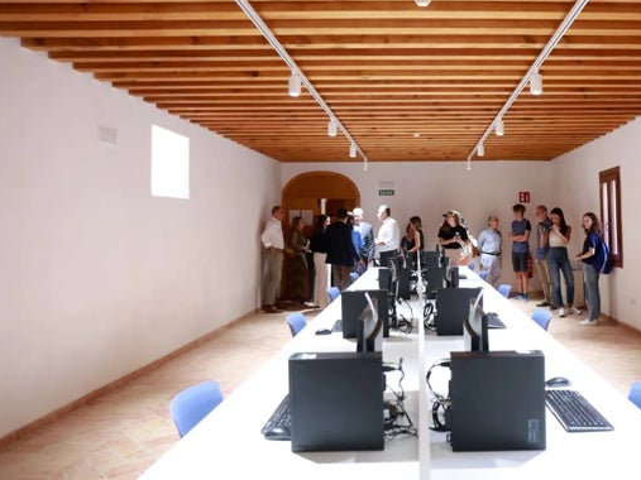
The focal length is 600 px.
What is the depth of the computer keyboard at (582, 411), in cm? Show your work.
Opposite edges: (545, 390), (613, 429)
Actual span ≈ 28.7 cm
Span in pixels = √((613 - 545)² + (429 - 390)²) = 78 px
Distance = focal length · actual span / span in pixels = 600 · 28.7 / 78 = 220.8 cm
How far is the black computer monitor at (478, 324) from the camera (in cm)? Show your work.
Opposite edges: (479, 290), (480, 351)
Actual span ≈ 23.2 cm
Span in pixels = √((480 - 479)² + (351 - 290)²) = 61 px
Distance = focal length · actual span / span in pixels = 600 · 23.2 / 61 = 228.2 cm
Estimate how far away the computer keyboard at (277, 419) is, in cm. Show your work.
Opposite edges: (286, 394), (286, 440)
Actual span ≈ 15.9 cm
Span in pixels = 440 - 394 = 46 px
Distance = focal length · actual span / span in pixels = 600 · 15.9 / 46 = 207.4 cm
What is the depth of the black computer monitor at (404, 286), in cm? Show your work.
Opposite edges: (404, 268), (404, 299)
Actual span ≈ 27.3 cm
Span in pixels = 299 - 268 = 31 px
Distance = focal length · actual span / span in pixels = 600 · 27.3 / 31 = 528.4 cm
